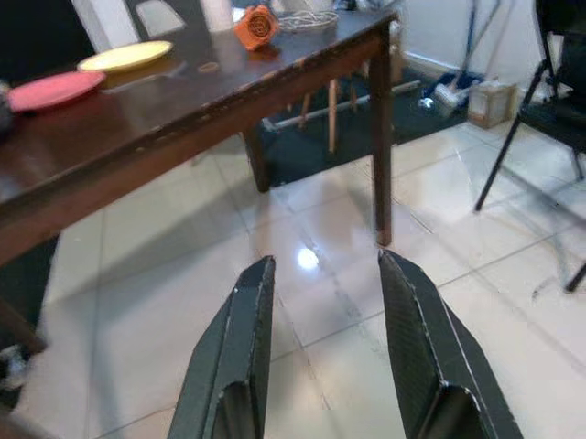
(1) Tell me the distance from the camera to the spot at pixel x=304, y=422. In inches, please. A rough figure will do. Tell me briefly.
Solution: About 34 in from the camera.
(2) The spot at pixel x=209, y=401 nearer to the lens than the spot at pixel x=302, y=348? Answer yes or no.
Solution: yes
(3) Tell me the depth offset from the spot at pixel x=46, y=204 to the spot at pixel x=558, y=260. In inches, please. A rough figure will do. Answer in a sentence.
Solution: I'd say 25 in.
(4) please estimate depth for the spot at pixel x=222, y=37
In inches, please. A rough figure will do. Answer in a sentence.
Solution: It's about 34 in away.
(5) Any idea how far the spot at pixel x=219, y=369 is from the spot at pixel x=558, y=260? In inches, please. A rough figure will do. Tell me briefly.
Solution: roughly 51 in
